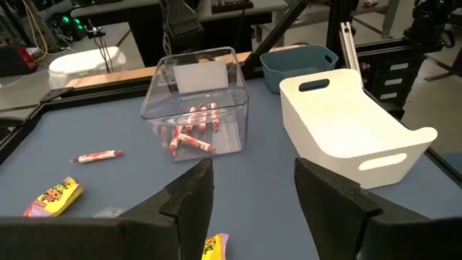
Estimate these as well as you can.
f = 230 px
In the photo, is the yellow packet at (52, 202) right or left of the striped pink-red candy roll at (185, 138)?
A. right B. left
Answer: B
To head to the striped pink-red candy roll, should the yellow packet move down or up in the image?
A. down B. up
Answer: B
